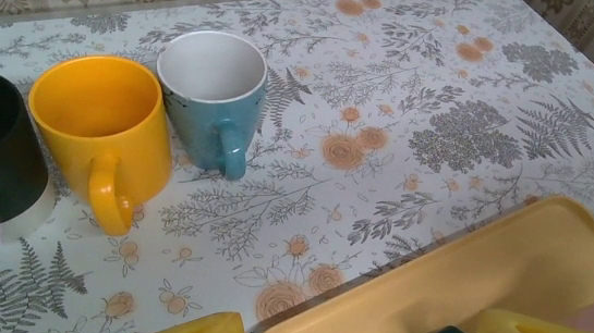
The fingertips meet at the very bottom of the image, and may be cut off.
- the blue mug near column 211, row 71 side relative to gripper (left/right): left
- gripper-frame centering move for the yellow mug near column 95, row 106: left: 20.1 centimeters; down: 2.2 centimeters
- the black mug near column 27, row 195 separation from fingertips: 30.0 centimeters
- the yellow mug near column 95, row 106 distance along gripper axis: 24.5 centimeters
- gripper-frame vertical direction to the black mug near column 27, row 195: down
